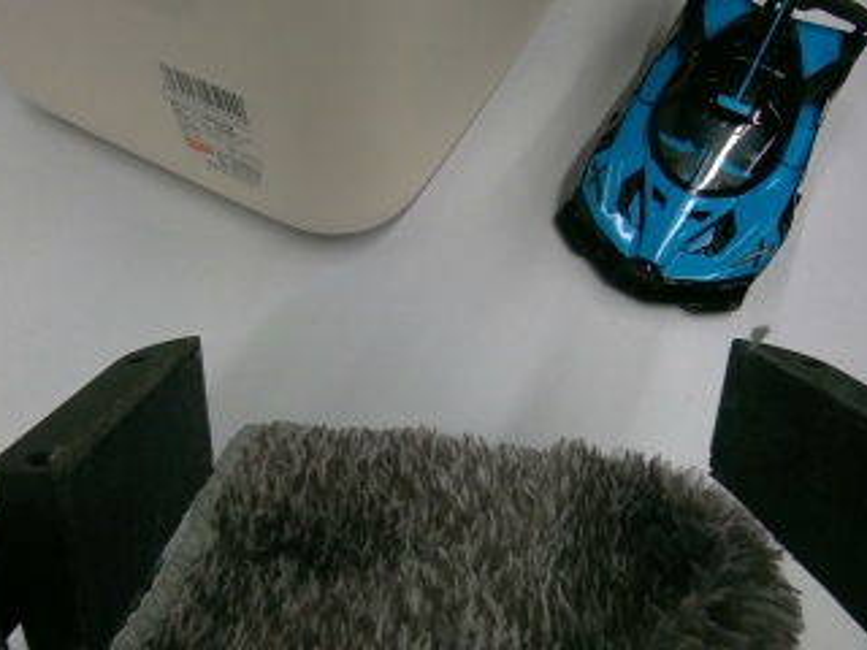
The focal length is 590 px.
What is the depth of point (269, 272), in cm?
19.6
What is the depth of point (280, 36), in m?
0.124
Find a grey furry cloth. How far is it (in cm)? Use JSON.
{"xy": [367, 537], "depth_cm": 11.7}
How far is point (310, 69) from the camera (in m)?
0.131
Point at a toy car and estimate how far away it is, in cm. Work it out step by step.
Location: (673, 215)
Edges: (635, 92), (800, 180)
Apparent size = √((800 − 635)² + (180 − 92)²) = 187 px
Actual size ≈ 6.3 cm
Distance from the camera = focal length × actual size / apparent size = 590 × 6.3 / 187 = 19.9 cm
